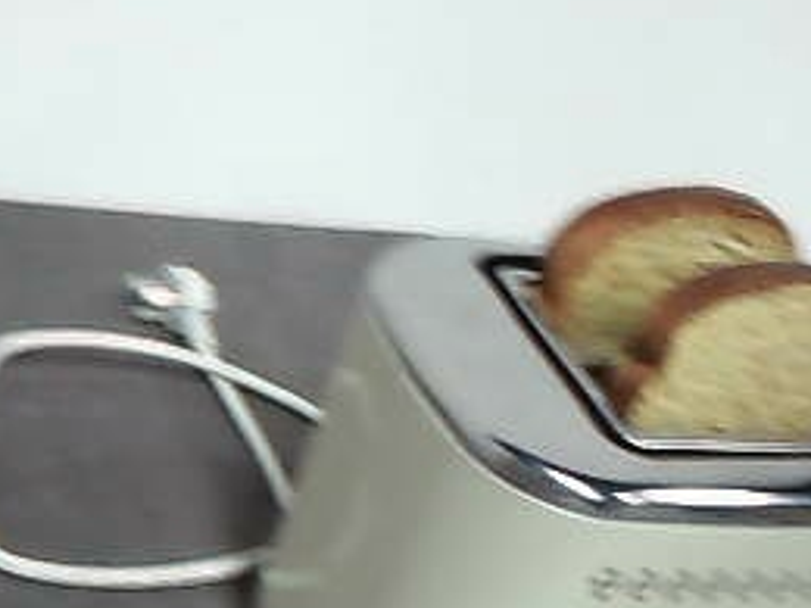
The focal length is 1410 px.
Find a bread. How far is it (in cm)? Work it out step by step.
Pixel: (637, 244)
Edge pixels: (547, 314), (750, 198)
Size in the image = sqrt((750 - 547)^2 + (314 - 198)^2) = 234 px
Actual size: about 8.1 cm
Distance from the camera = focal length * actual size / size in the image = 1410 * 8.1 / 234 = 48.8 cm
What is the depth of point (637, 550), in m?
0.423
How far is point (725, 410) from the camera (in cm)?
45.6
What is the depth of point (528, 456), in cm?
41.3
